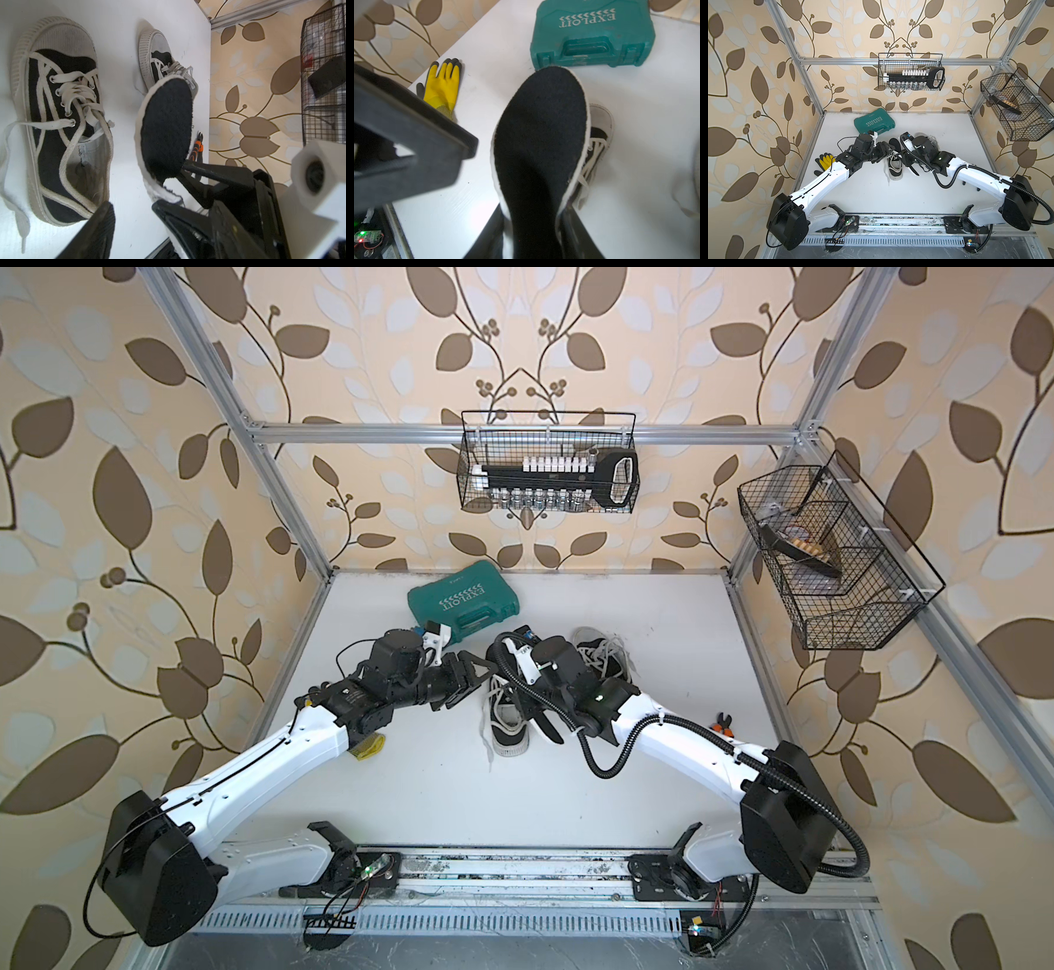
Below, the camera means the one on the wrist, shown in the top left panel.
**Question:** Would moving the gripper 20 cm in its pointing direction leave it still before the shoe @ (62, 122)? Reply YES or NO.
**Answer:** NO

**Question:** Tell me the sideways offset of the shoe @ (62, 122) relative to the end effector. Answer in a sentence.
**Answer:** Lining my fingers up with the shoe @ (62, 122) takes a sideways move of 10.5 cm left.

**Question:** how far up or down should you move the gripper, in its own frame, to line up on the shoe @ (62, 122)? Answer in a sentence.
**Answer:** In the wrist view, the vertical jog that puts the tool tip in line with the shoe @ (62, 122) is 0.5 cm up.

